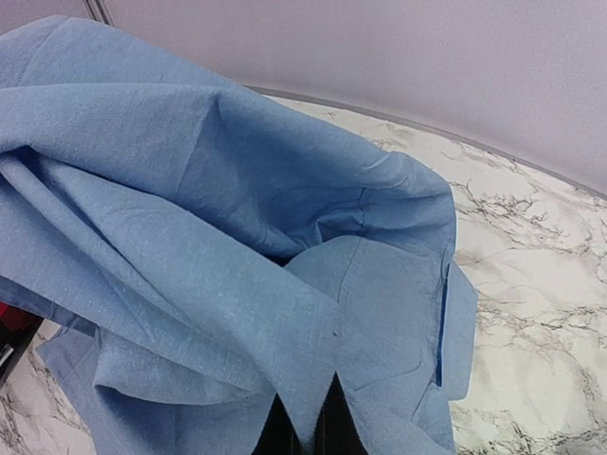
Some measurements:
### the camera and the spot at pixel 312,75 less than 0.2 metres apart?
no

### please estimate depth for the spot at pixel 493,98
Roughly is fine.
roughly 0.36 metres

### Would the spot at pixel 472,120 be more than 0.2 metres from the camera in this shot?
yes

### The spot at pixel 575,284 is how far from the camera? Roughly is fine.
roughly 0.28 metres

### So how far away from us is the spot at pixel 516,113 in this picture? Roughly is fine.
roughly 0.35 metres

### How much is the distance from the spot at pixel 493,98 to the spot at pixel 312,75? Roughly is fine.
roughly 0.27 metres

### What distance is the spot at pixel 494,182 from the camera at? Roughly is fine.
roughly 0.37 metres

